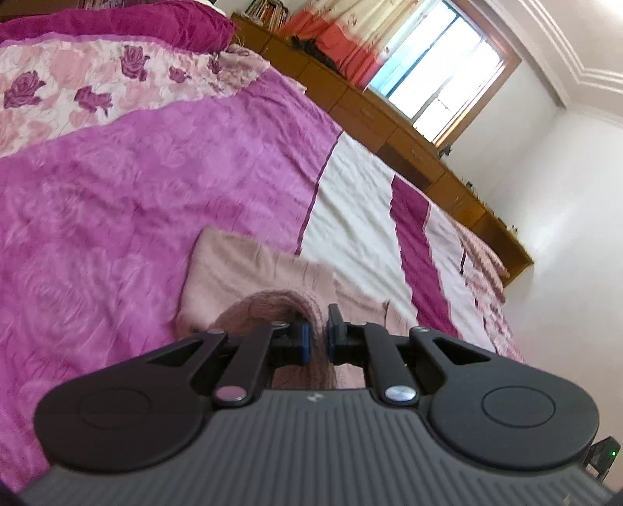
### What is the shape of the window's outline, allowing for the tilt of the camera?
Rectangular.

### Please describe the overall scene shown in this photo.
The photo shows a bedroom, with a bed covered in purple, white and floral fabric and a folded pink textile lying on top, partly lifted between the fingers of a dark gripper. Behind the bed, a long wooden unit with drawers runs beneath a bright window with a patterned curtain. The walls and ceiling are pale.

### What is the distance between the camera and pixel <436, 160>?
Looks like 241 centimetres.

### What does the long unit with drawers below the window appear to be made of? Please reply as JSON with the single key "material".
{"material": "wood"}

